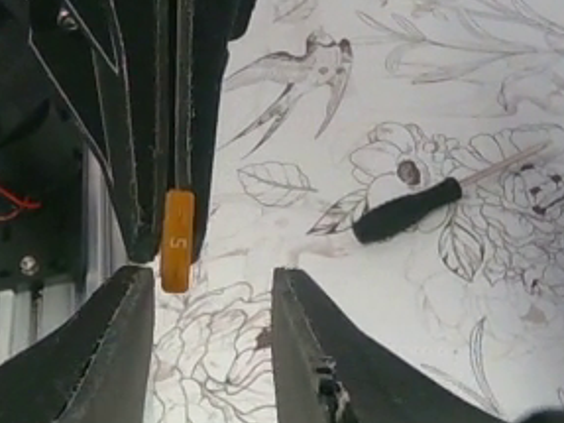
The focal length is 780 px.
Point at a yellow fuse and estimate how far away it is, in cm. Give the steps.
Position in the image: (179, 203)
Edge pixels: (172, 292), (182, 190)
Apparent span = √((182 − 172)² + (292 − 190)²) = 102 px
Real span ≈ 2.0 cm
Depth = focal length × real span ÷ apparent span = 780 × 2.0 ÷ 102 = 15.3 cm
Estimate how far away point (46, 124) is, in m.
0.530
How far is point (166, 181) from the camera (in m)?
0.156
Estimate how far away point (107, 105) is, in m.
0.176
